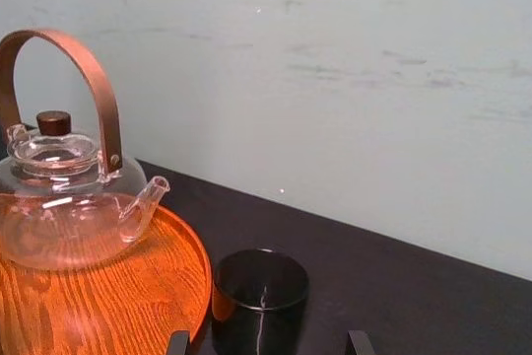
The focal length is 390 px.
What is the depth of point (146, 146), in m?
0.577
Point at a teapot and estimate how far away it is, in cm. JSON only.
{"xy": [66, 202], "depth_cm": 31.0}
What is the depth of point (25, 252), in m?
0.315
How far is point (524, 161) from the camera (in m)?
0.354
